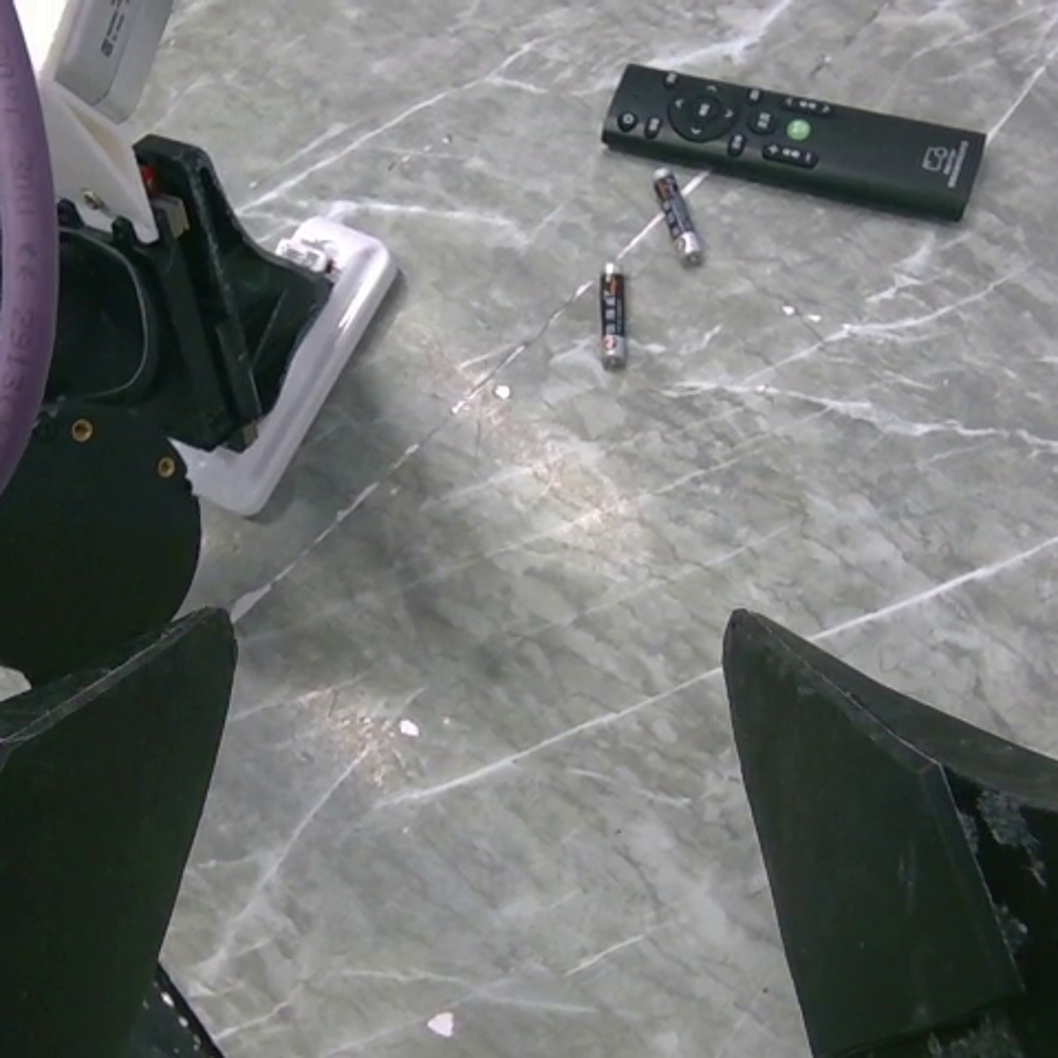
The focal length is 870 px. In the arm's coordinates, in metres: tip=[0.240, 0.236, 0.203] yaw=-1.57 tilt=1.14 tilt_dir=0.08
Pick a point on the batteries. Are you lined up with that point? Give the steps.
Batteries: pixel (611, 311)
Going straight down, the gripper lands at: (587, 699)
Error right in the picture ≈ 0.015 m
Error up in the picture ≈ 0.156 m
Picture right, in the arm's axes = (cos(yaw), sin(yaw)) = (cos(-1.57), sin(-1.57)) = (0.001, -1.000)
Picture up, in the arm's axes = (-sin(yaw), cos(yaw)) = (1.000, 0.001)
Move = error right · picture right + error up · picture up = 0.015 · (0.001, -1.000) + 0.156 · (1.000, 0.001) = (0.156, -0.015) m
New position = tip + move = (0.240, 0.236) + (0.156, -0.015) = (0.396, 0.221) m
Distance to move = √(0.156² + (-0.015)²) = 0.157 m
Lined up (within 0.02 m)? 0.157 ≥ 0.02, so no
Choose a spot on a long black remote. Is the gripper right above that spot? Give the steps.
Long black remote: pixel (794, 139)
Going straight down, the gripper lands at: (587, 699)
Error right in the picture ≈ 0.093 m
Error up in the picture ≈ 0.223 m
Picture right, in the arm's axes = (cos(yaw), sin(yaw)) = (cos(-1.57), sin(-1.57)) = (0.001, -1.000)
Picture up, in the arm's axes = (-sin(yaw), cos(yaw)) = (1.000, 0.001)
Move = error right · picture right + error up · picture up = 0.093 · (0.001, -1.000) + 0.223 · (1.000, 0.001) = (0.223, -0.093) m
New position = tip + move = (0.240, 0.236) + (0.223, -0.093) = (0.463, 0.143) m
Distance to move = √(0.223² + (-0.093)²) = 0.242 m
Lined up (within 0.02 m)? 0.242 ≥ 0.02, so no
